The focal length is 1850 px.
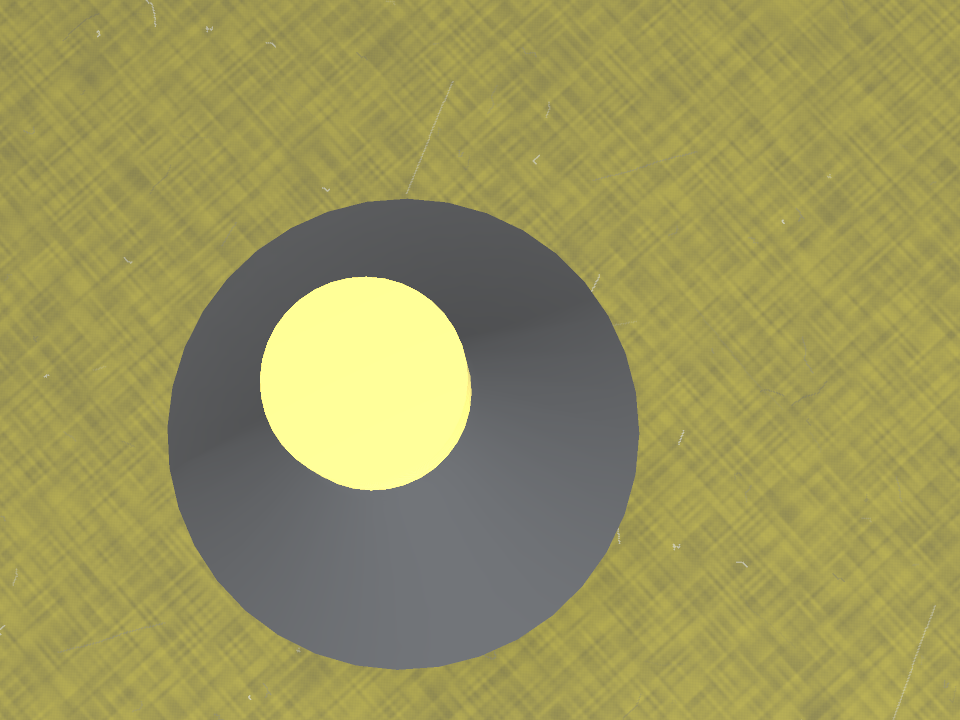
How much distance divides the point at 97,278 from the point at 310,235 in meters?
0.264

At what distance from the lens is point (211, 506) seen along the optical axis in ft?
1.076

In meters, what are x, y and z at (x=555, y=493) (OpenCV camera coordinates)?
(0.013, 0.023, 0.317)

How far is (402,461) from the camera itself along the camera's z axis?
0.866 feet

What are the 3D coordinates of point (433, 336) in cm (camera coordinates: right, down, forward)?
(-0.7, -0.3, 26.6)

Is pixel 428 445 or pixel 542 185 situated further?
pixel 542 185

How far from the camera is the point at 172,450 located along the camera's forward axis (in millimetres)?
342

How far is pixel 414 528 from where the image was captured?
0.297 meters

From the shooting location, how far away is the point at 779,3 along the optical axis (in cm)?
59.2

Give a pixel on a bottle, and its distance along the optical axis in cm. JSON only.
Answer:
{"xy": [403, 434], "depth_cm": 26.4}

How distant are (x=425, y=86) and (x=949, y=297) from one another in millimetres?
179

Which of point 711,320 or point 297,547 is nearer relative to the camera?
point 297,547

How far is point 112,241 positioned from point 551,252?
275 millimetres

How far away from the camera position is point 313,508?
0.975ft

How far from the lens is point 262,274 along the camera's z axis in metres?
0.334

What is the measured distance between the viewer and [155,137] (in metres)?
0.592

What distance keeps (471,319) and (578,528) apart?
1.95 inches

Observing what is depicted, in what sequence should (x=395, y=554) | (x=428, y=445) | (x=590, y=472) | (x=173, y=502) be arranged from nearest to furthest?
(x=428, y=445)
(x=395, y=554)
(x=590, y=472)
(x=173, y=502)
